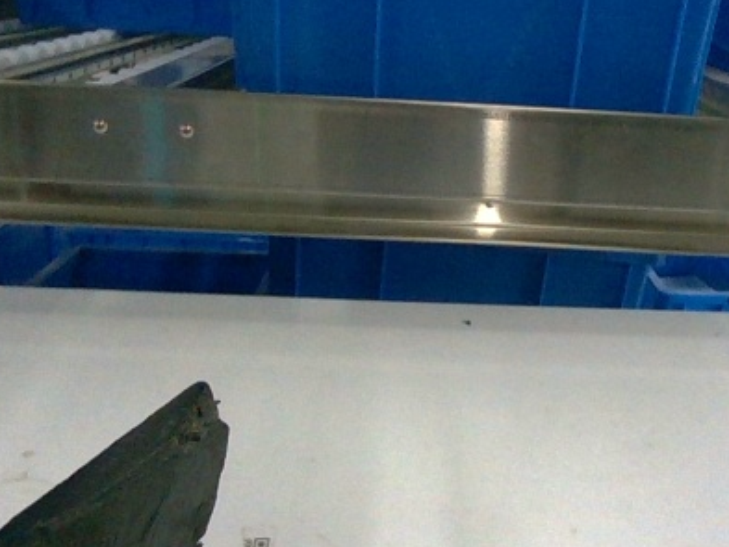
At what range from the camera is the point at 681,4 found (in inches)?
17.69

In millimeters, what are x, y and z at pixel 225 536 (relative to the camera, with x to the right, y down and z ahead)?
(-73, 141, 416)

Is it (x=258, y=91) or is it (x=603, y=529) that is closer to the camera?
(x=603, y=529)

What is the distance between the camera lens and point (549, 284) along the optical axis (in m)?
0.86

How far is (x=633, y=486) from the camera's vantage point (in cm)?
43.8

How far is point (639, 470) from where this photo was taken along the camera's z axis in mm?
449

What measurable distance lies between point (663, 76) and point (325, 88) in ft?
0.75

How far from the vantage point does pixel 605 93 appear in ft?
1.59

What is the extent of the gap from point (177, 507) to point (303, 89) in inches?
17.22

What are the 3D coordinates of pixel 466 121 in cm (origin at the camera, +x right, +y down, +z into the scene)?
(6.5, -9.8, 46.6)

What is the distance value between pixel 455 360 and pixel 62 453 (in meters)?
0.26

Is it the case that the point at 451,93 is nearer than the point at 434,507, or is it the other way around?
the point at 434,507

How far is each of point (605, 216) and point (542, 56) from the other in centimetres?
11.7

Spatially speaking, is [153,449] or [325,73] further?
[325,73]

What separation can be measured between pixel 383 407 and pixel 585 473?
13.7cm

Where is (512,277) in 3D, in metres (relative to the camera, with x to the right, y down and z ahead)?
(0.177, 0.004, 0.871)

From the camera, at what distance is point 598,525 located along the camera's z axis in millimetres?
416

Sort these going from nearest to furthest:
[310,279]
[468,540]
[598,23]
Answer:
[468,540] → [598,23] → [310,279]

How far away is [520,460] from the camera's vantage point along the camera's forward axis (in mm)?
457

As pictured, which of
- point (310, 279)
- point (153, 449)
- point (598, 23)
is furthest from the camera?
point (310, 279)

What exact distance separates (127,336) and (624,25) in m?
0.41

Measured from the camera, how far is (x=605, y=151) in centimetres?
46.7

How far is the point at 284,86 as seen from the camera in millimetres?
500
